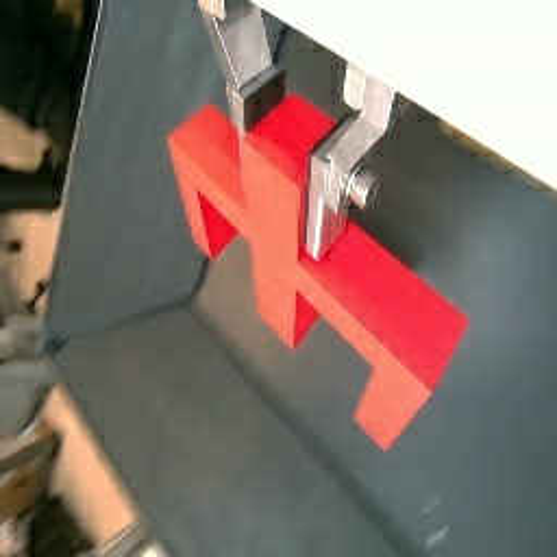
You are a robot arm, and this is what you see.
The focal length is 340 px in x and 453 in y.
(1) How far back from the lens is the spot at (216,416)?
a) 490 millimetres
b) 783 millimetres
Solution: a) 490 millimetres
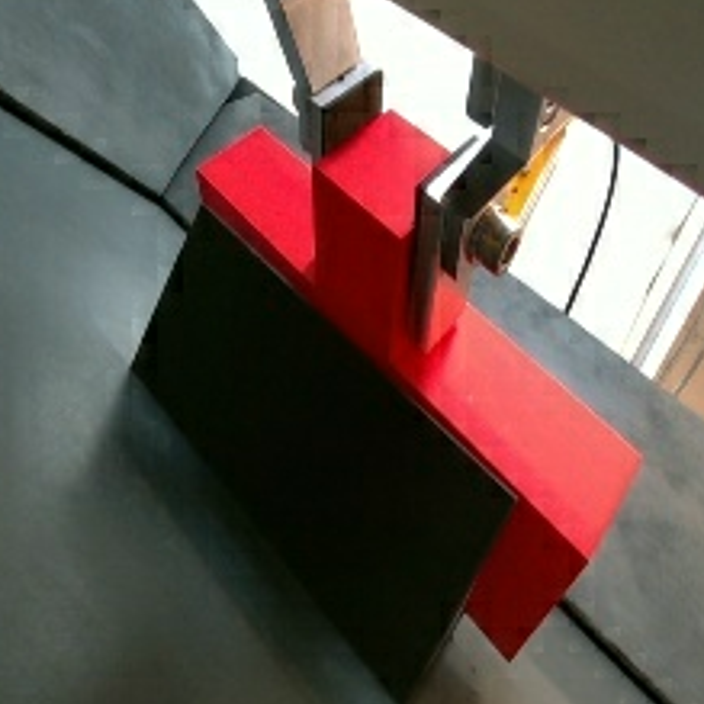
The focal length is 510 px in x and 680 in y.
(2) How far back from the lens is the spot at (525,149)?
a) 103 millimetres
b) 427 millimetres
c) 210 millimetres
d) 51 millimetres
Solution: a) 103 millimetres
